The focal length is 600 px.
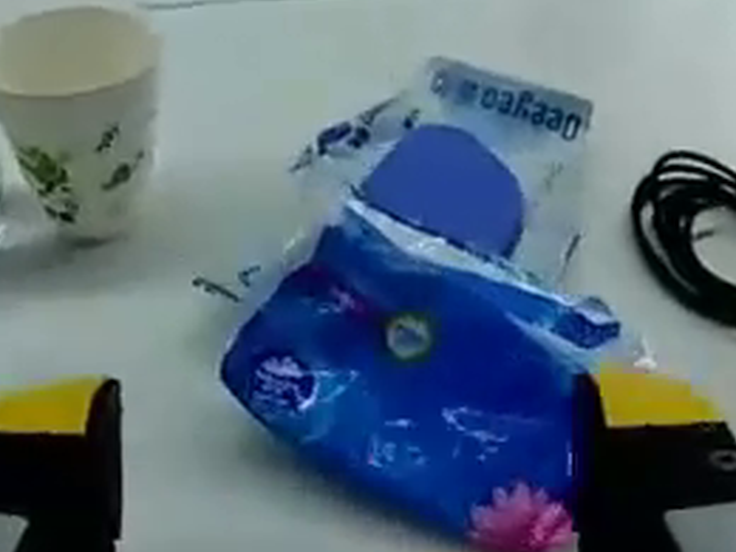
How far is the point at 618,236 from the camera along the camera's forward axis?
0.936 feet

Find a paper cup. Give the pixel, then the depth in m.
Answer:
(75,117), 0.181 m

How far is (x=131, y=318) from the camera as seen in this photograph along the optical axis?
0.220 metres

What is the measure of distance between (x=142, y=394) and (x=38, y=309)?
58 mm

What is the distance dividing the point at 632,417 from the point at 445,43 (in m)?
0.339

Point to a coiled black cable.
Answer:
(720,239)

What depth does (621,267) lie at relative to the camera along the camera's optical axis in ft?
0.893

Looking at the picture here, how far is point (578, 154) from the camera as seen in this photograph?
0.973ft

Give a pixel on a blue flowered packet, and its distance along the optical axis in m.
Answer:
(420, 366), 0.194 m

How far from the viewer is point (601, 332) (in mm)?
224

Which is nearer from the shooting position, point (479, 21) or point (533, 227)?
point (533, 227)

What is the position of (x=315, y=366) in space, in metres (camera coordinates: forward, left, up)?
(0.185, 0.016, -0.029)

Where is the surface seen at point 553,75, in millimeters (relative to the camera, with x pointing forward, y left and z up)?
(376, -128, 131)

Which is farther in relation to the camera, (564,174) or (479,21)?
(479,21)

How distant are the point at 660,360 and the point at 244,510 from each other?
17.7cm

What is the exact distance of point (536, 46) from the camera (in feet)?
1.313

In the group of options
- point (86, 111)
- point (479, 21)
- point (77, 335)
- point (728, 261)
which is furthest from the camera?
point (479, 21)

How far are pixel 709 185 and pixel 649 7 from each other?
290 millimetres

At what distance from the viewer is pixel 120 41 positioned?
0.678 ft

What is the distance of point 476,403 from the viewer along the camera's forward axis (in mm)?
193
